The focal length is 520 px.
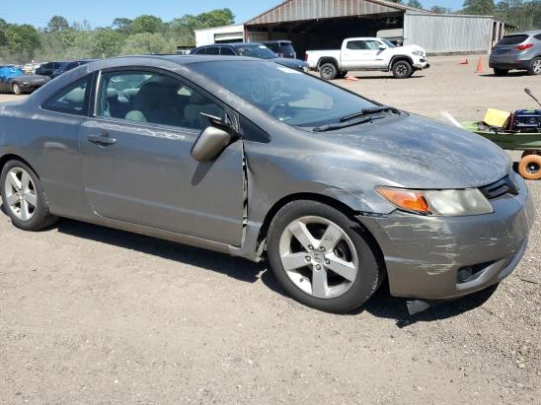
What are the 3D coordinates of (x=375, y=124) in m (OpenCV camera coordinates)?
(0.76, -0.56, 3.81)

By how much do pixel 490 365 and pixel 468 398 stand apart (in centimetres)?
33

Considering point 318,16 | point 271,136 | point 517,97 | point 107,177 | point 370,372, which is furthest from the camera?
point 318,16

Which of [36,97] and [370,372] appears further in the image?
[36,97]

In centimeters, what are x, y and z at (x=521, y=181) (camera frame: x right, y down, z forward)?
(175, -14, 371)

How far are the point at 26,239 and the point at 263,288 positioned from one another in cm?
251

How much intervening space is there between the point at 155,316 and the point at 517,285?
8.20 ft

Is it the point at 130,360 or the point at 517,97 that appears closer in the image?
the point at 130,360

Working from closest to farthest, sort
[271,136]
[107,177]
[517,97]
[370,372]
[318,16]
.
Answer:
[370,372], [271,136], [107,177], [517,97], [318,16]

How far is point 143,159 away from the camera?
3881 mm

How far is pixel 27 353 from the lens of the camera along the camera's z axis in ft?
10.0

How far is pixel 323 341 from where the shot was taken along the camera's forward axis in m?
3.13

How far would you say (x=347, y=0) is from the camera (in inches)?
1651

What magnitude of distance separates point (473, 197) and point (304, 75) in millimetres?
2154

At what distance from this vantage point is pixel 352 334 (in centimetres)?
320

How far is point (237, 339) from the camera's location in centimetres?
317

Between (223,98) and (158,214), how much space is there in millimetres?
1013

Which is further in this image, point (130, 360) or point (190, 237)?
point (190, 237)

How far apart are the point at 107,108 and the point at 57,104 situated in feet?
2.02

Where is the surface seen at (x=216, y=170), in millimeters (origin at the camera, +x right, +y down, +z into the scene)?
(-370, -217, 3574)

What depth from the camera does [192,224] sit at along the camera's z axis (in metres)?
3.78

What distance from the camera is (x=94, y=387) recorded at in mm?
2742

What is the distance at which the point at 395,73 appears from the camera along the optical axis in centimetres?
2390
